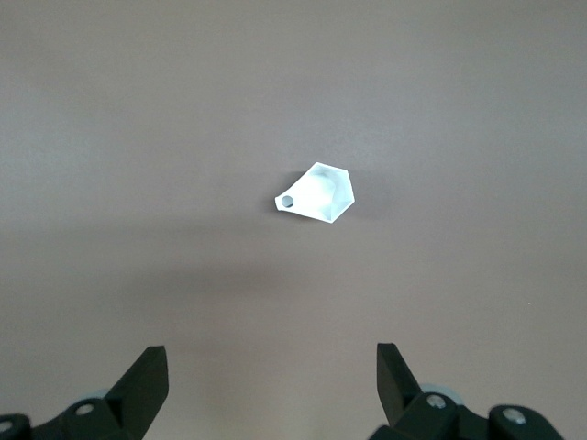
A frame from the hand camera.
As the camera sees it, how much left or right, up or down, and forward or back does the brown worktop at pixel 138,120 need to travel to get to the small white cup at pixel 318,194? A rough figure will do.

right 29 cm, down 12 cm, back 3 cm

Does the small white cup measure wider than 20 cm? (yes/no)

no

